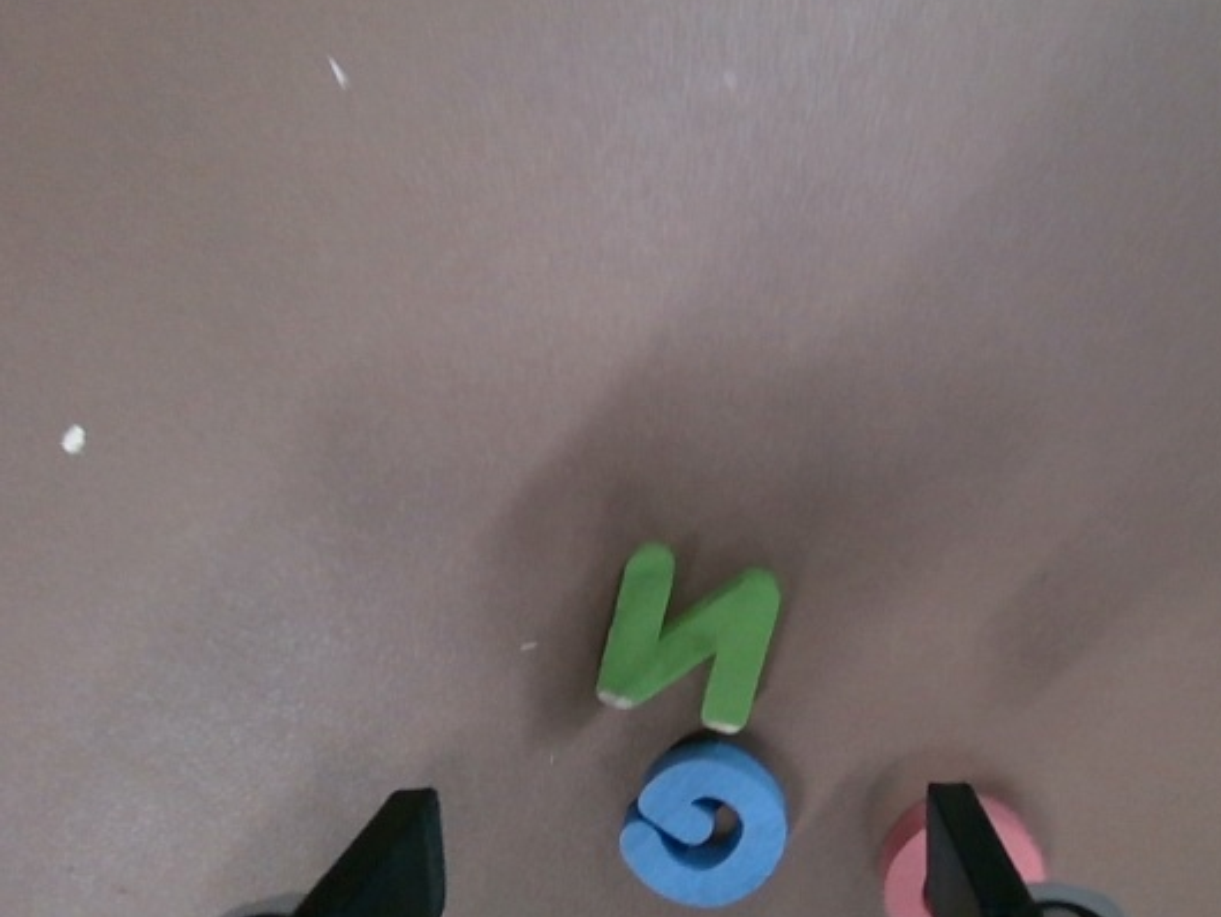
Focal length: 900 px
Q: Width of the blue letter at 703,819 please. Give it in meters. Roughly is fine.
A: It measures about 0.03 meters.
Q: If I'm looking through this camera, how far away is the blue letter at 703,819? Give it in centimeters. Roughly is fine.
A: The camera is 17 centimeters from the blue letter at 703,819.
